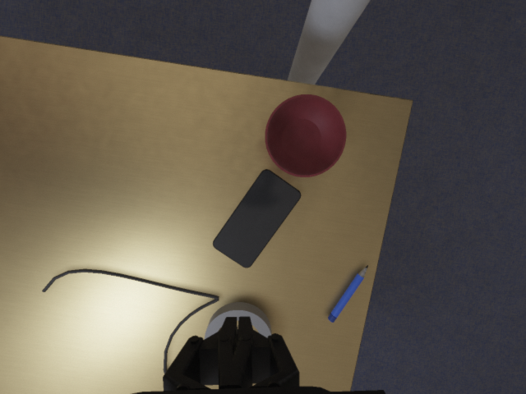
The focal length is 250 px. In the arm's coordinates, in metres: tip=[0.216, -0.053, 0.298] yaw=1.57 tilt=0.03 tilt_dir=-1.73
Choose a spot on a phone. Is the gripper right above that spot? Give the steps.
Phone: pixel (256, 218)
Going straight down, the gripper lands at: (253, 226)
Offset right in the image ~ 0.006 m
Offset up in the image ~ 0.013 m
Image right, in the arm's axes = (cos(yaw), sin(yaw)) = (cos(1.57), sin(1.57)) = (0.001, 1.000)
Image up, in the arm's axes = (-sin(yaw), cos(yaw)) = (-1.000, 0.001)
Move = offset right * image right + offset up * image up = 0.006 * (0.001, 1.000) + 0.013 * (-1.000, 0.001) = (-0.013, 0.006) m
Goal = tip + move = (0.216, -0.053) + (-0.013, 0.006) = (0.203, -0.047) m
Distance to move = sqrt((-0.013)**2 + 0.006**2) = 0.014 m
Lined up (within 0.02 m)? 0.014 < 0.02, so yes
